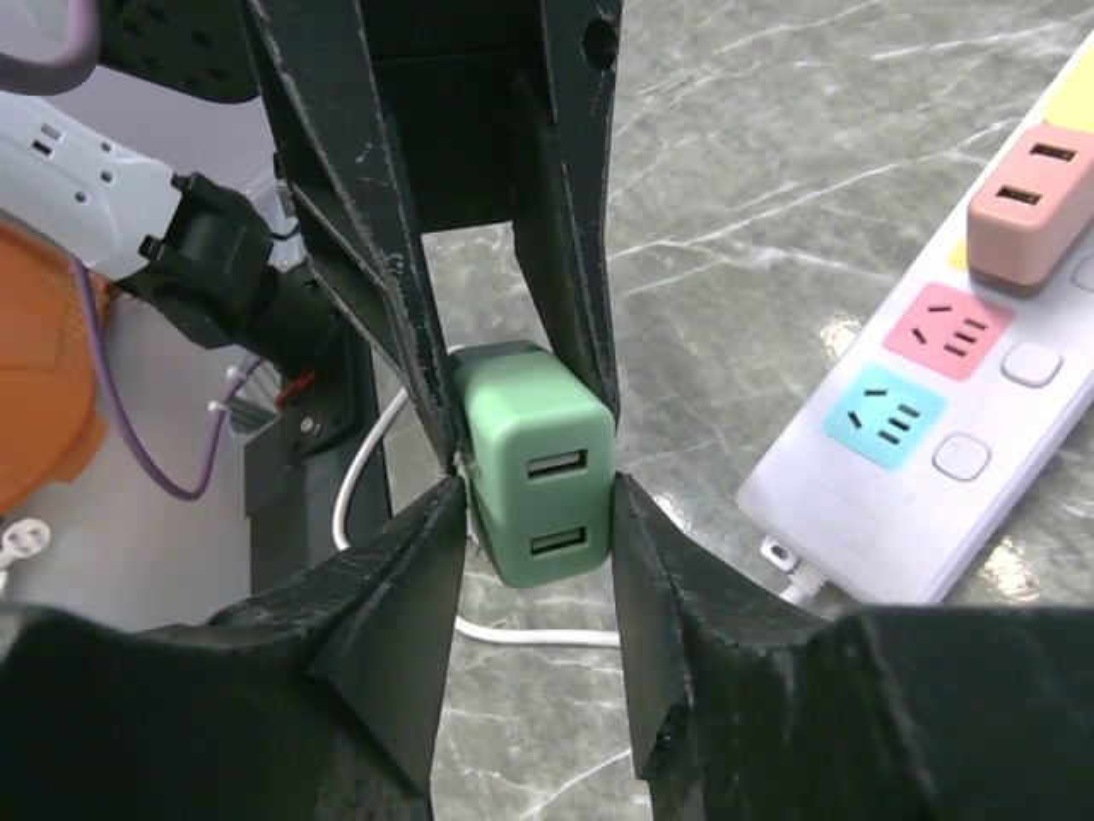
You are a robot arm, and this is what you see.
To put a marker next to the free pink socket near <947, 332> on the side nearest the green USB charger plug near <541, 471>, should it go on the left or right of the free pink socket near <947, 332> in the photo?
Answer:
Left.
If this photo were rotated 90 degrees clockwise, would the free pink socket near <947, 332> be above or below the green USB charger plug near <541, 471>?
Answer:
Below.
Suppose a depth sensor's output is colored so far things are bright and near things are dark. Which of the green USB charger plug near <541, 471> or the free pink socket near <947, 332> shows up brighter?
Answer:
The free pink socket.
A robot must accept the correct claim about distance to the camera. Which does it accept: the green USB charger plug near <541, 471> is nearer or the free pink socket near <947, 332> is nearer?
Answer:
The green USB charger plug is nearer.
